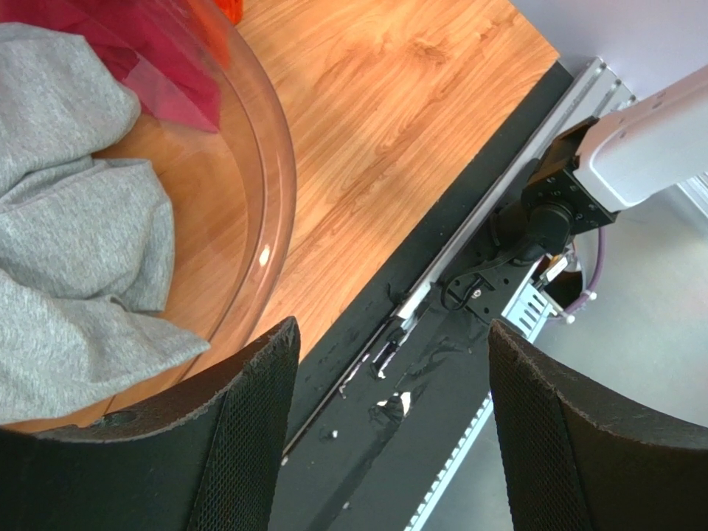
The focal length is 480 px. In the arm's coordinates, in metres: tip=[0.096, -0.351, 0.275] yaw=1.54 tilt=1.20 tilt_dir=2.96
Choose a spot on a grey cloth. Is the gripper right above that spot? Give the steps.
Grey cloth: pixel (46, 245)
Spot straight below the gripper: (272, 383)
Error right in the picture ≈ -0.143 m
Error up in the picture ≈ 0.064 m
Picture right, in the arm's axes = (cos(yaw), sin(yaw)) = (cos(1.54), sin(1.54)) = (0.031, 1.000)
Picture up, in the arm's axes = (-sin(yaw), cos(yaw)) = (-1.000, 0.031)
Move = error right × picture right + error up × picture up = -0.143 × (0.031, 1.000) + 0.064 × (-1.000, 0.031) = (-0.068, -0.141) m
Goal = tip + move = (0.096, -0.351) + (-0.068, -0.141) = (0.028, -0.492) m
Distance to move = √((-0.068)² + (-0.141)²) = 0.157 m
Lined up (within 0.02 m)? 0.157 ≥ 0.02, so no
